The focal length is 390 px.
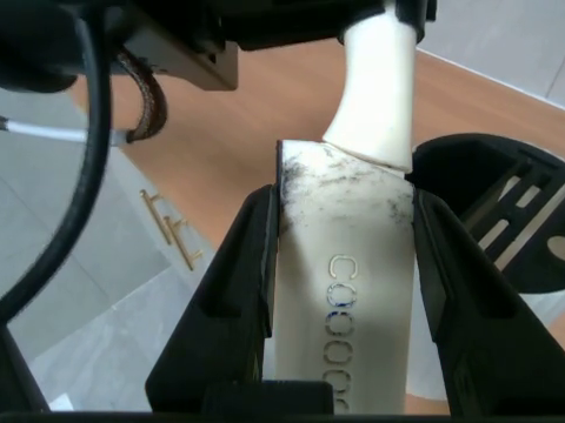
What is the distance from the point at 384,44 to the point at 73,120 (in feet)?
3.19

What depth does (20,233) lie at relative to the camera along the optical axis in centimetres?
99.4

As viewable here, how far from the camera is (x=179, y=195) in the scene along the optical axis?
22.70 inches

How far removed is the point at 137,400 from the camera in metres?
1.18

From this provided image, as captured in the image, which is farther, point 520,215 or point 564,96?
point 564,96

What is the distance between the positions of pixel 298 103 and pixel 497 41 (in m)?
0.37

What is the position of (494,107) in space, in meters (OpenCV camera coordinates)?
(0.378, -0.186, 0.651)

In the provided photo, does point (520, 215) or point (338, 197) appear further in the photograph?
point (520, 215)

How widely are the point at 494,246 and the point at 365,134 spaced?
0.514 ft

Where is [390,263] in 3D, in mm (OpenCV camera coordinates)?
(35, 17, 123)

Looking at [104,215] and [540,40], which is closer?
[540,40]

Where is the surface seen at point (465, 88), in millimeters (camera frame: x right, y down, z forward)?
(347, -234, 698)

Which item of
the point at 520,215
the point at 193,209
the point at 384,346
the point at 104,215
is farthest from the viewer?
the point at 104,215

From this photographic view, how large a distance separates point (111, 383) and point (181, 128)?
0.94 m

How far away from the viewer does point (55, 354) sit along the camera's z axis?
1.33 metres

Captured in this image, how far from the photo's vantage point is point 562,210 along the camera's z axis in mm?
242

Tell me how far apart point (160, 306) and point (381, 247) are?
1.36 meters

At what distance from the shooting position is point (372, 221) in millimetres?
123

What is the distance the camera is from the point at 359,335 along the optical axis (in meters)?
0.12

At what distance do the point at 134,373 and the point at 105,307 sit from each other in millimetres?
240

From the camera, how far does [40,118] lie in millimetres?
896

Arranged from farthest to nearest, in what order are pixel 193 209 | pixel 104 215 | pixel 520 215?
pixel 104 215, pixel 193 209, pixel 520 215

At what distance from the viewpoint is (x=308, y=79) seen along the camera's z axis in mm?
778
